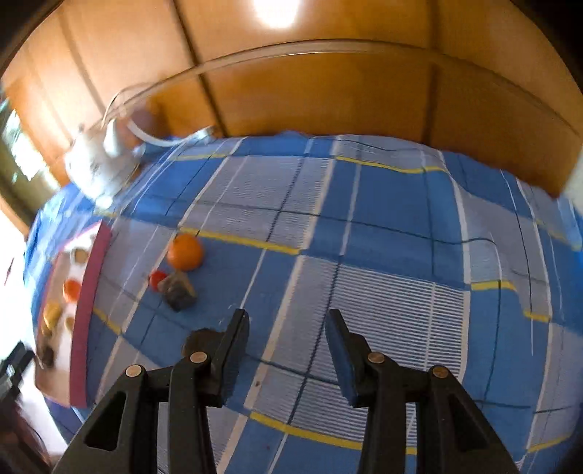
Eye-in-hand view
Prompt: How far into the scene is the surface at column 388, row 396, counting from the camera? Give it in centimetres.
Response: 5.5 centimetres

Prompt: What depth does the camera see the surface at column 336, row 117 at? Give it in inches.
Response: 12.5 inches

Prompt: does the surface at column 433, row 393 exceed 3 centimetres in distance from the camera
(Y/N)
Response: Y

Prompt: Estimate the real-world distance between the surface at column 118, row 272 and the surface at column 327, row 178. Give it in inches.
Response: 12.5 inches

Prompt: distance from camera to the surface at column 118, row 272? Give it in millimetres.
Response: 255 millimetres

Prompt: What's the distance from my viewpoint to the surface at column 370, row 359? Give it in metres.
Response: 0.075 metres

